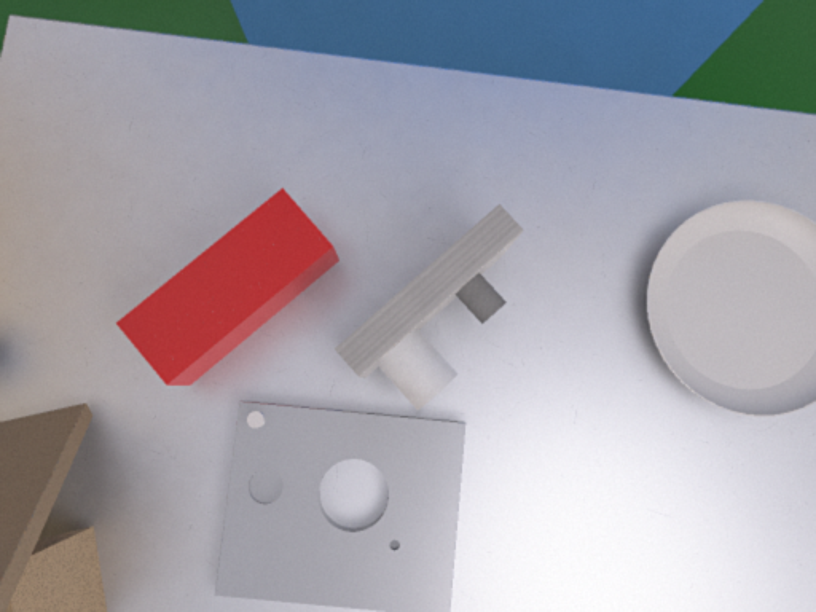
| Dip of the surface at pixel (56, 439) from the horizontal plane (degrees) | 53 |
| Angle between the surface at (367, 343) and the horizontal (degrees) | 0 |
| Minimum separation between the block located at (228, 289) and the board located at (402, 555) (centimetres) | 3.1 |
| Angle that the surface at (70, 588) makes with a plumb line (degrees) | 0 |
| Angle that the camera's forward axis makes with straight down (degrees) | 7 |
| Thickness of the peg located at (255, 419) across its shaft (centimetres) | 1.1 |
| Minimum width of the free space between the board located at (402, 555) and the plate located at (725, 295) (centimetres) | 13.7 |
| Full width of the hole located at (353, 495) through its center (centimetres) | 4.6 |
